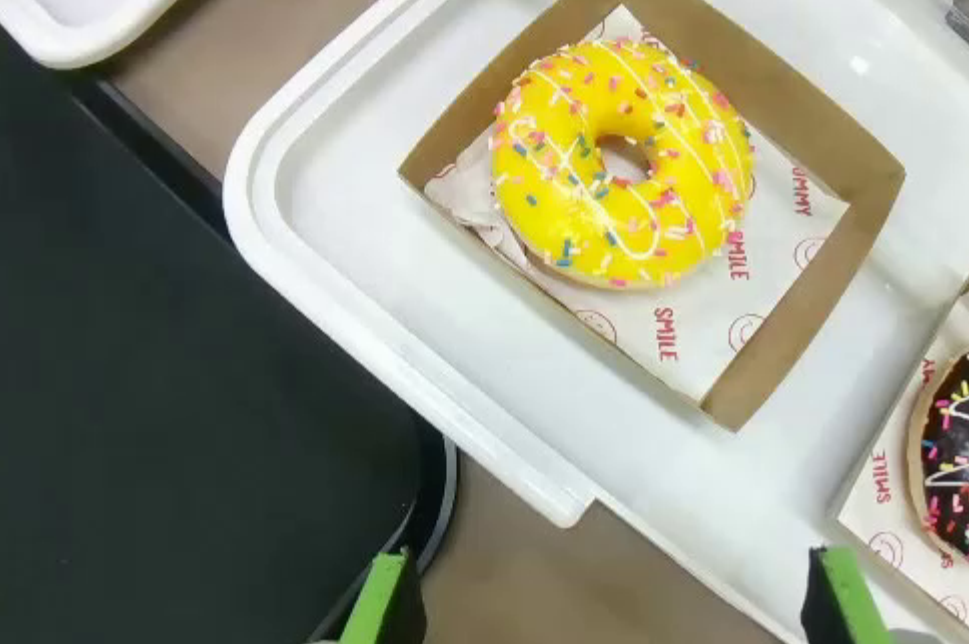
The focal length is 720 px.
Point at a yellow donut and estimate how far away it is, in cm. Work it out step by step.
Location: (605, 229)
Edge pixels: (512, 89), (723, 242)
Apparent size = √((723 − 512)² + (242 − 89)²) = 261 px
True size ≈ 8.8 cm
Depth = focal length × true size / apparent size = 720 × 8.8 / 261 = 24.3 cm
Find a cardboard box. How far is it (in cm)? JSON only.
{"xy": [769, 93], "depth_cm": 26.6}
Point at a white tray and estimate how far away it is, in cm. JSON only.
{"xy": [325, 219], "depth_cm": 24.5}
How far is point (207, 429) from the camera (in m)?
0.238
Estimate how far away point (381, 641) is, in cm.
11.5
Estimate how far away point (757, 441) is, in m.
0.260
